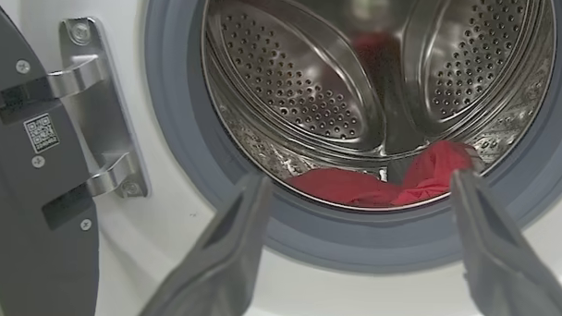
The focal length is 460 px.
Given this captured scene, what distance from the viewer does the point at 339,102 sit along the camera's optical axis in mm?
758

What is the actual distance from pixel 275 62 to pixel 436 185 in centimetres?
36.6

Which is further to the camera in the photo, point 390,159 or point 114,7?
point 390,159

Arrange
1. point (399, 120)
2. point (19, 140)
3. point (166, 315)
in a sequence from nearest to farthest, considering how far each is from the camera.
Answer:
point (166, 315) → point (19, 140) → point (399, 120)

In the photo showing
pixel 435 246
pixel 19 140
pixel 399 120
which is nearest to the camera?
pixel 19 140

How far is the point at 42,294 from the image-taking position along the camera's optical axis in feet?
1.07

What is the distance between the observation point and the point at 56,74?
323mm

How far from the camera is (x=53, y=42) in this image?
1.143 feet

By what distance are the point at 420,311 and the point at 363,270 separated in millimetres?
76

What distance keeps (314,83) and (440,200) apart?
35.1 cm

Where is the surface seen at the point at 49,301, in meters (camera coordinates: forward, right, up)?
(0.329, -0.149, -0.095)

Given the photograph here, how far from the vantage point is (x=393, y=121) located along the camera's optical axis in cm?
75.6

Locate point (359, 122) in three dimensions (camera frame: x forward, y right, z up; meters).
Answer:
(0.768, 0.133, 0.060)

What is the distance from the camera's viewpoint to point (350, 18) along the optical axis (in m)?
0.68

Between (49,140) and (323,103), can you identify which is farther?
(323,103)

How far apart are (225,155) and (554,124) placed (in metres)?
0.28

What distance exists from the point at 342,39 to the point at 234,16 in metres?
0.17

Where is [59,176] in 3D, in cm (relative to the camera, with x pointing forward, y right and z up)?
(32.9, -14.2, -1.2)

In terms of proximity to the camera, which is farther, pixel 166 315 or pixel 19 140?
pixel 19 140

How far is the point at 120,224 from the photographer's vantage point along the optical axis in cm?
41.7

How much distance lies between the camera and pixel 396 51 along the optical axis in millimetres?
696

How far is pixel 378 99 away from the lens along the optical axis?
2.426 ft
